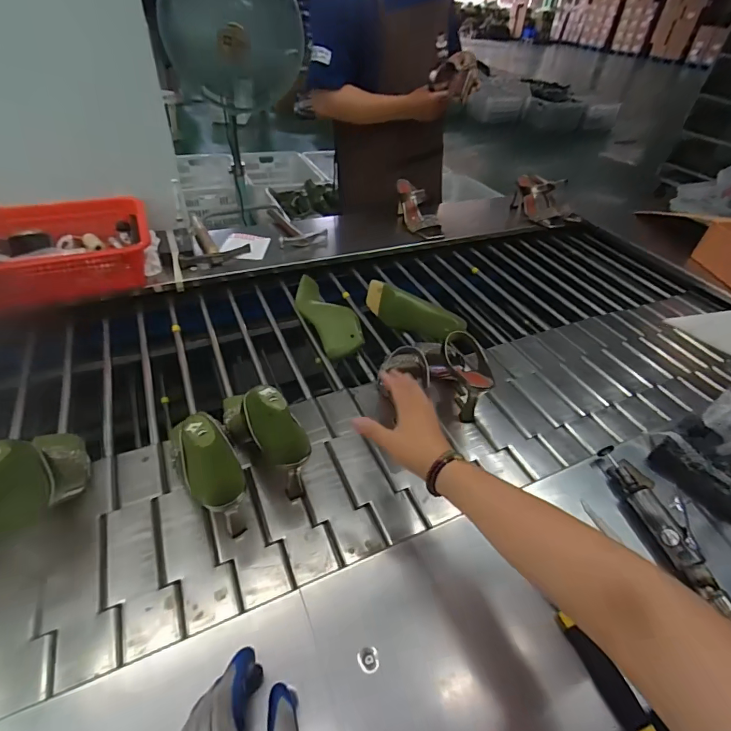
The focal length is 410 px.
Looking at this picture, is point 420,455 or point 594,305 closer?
point 420,455

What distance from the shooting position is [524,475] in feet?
2.142

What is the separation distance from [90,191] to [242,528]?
959mm

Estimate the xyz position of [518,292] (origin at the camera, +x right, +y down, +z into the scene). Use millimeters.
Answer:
(419, -199, 1135)

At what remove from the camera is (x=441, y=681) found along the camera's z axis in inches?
17.91

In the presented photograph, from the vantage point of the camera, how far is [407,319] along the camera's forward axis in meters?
0.882

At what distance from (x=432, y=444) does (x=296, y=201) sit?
2394mm

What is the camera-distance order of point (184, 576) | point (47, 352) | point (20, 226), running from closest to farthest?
point (184, 576), point (47, 352), point (20, 226)

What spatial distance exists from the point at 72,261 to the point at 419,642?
88.6 cm

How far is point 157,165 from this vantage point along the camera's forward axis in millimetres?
1064

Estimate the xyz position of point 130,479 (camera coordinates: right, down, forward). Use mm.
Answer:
(-345, 167, 607)

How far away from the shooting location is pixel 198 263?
0.987 meters

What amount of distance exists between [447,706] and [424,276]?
0.923m

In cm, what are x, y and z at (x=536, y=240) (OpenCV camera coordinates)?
(59.8, -43.8, 145.1)

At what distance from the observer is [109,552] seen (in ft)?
1.719

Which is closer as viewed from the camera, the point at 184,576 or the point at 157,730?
the point at 157,730

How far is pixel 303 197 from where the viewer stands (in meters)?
2.545

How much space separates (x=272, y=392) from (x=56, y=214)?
83.4 cm

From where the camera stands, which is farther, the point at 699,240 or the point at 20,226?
the point at 699,240

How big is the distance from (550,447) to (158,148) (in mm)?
1132

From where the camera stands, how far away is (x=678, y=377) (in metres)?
0.865

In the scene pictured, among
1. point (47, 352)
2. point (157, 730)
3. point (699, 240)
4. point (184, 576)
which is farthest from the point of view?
point (699, 240)

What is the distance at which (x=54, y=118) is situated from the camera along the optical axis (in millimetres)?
934
